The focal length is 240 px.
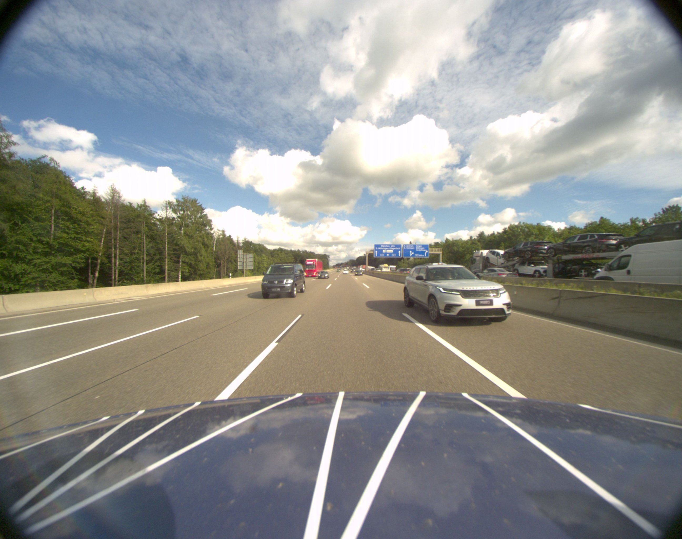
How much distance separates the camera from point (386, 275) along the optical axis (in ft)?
124

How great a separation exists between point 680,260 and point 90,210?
56311mm

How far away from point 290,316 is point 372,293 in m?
8.03

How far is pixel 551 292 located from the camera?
24.7 ft

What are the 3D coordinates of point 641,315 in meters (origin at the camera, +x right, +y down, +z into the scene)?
(6.45, 0.95, 5.17)

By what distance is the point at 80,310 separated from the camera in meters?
11.9

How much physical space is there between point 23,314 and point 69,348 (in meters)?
8.67

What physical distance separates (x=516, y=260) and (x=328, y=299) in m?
20.4

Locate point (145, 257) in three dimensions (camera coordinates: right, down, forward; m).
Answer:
(-44.21, -3.30, 53.91)

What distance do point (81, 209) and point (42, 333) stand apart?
3976 cm

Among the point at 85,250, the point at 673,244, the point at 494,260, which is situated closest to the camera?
the point at 673,244

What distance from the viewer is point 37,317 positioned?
10.0 m

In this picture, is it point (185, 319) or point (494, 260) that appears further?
point (494, 260)

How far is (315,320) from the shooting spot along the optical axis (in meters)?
8.07

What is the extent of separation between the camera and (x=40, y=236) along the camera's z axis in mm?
30317

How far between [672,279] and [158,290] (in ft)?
92.3

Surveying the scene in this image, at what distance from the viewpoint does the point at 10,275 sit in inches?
1159

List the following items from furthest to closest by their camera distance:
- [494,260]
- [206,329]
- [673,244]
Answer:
[494,260] > [673,244] > [206,329]

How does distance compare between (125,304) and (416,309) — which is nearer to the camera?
(416,309)

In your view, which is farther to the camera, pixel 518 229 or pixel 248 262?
pixel 518 229

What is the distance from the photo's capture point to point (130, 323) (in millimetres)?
8232

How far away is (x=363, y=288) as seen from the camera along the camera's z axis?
2016 centimetres

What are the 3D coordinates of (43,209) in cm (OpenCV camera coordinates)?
(-3955, -831, 3168)
